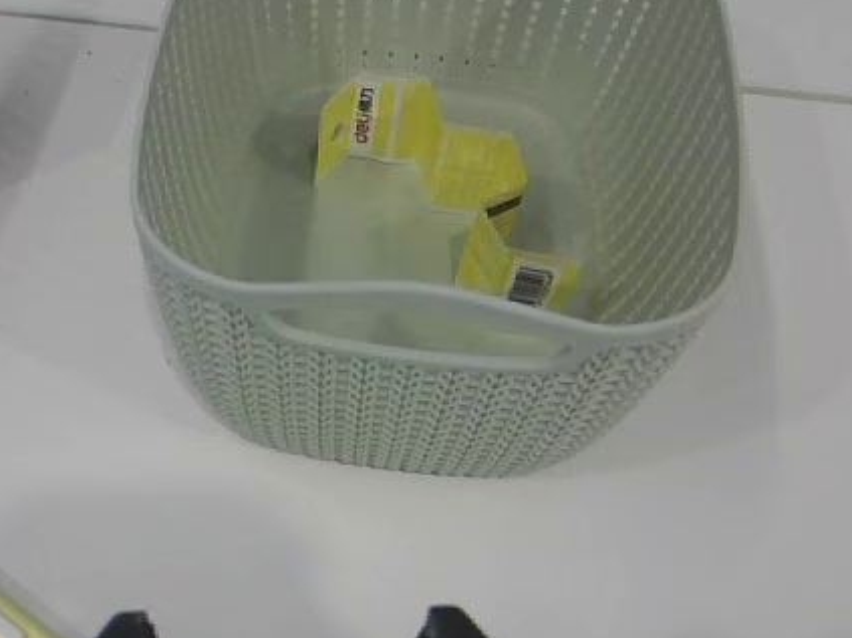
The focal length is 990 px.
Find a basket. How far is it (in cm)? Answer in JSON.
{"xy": [615, 67], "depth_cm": 36.1}
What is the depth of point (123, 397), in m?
0.321
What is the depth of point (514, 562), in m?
0.290
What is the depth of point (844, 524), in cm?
29.8
